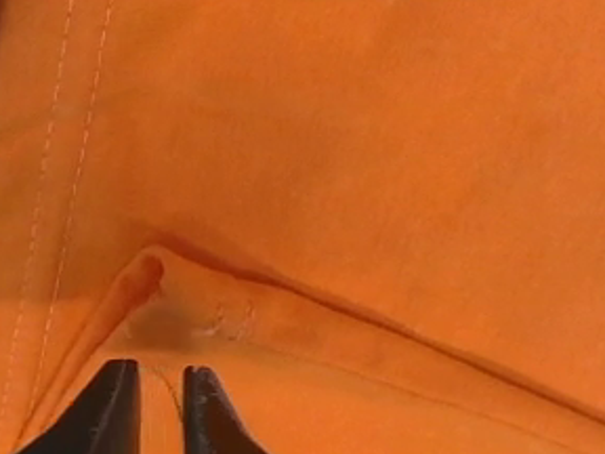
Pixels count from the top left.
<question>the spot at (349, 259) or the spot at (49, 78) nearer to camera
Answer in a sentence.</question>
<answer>Of the spot at (49, 78) and the spot at (349, 259), the one nearer the lens is the spot at (49, 78).</answer>
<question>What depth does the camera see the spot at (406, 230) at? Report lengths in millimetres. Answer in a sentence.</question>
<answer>Seen from the camera, the spot at (406, 230) lies at a depth of 163 mm.</answer>
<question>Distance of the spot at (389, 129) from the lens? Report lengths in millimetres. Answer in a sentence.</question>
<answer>From the viewpoint of this photo, the spot at (389, 129) is 153 mm away.</answer>
